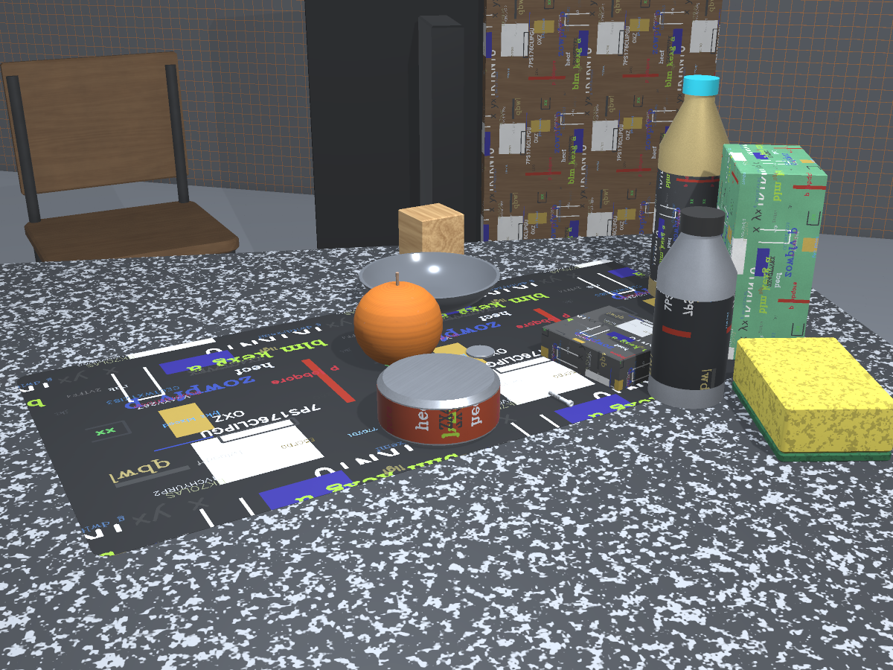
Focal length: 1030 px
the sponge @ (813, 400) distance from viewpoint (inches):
26.0
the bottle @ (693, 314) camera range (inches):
28.0
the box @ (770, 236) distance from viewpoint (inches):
30.5
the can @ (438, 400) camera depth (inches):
26.5
